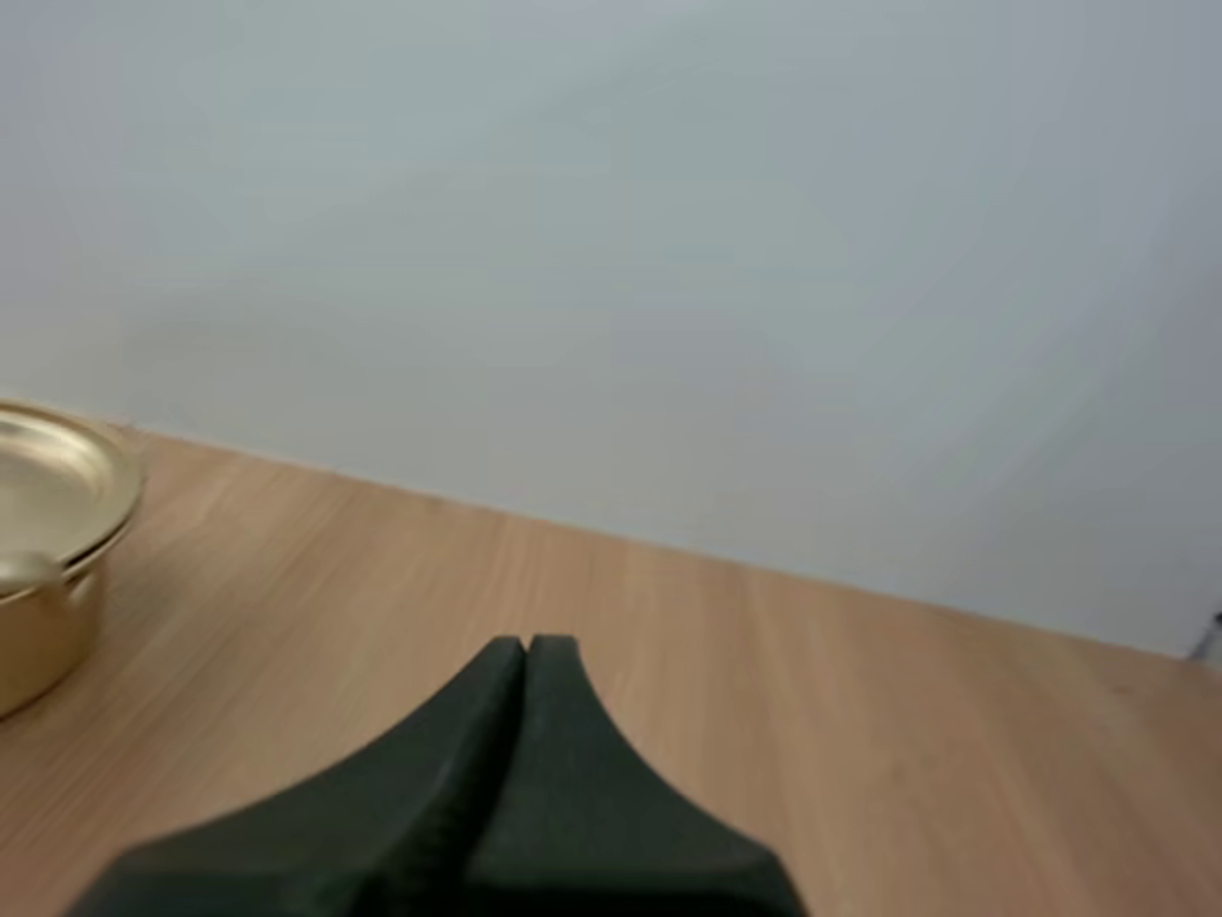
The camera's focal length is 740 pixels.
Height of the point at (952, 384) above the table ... 15.2 centimetres
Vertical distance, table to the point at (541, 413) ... 7.1 centimetres
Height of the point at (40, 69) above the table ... 20.1 centimetres
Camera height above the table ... 24.7 centimetres
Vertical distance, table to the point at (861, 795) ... 0.0 centimetres
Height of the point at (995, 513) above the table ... 7.6 centimetres
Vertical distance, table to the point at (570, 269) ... 16.3 centimetres
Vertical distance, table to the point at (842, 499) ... 6.2 centimetres
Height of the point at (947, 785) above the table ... 0.0 centimetres
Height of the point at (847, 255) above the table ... 20.9 centimetres
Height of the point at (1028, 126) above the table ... 29.4 centimetres
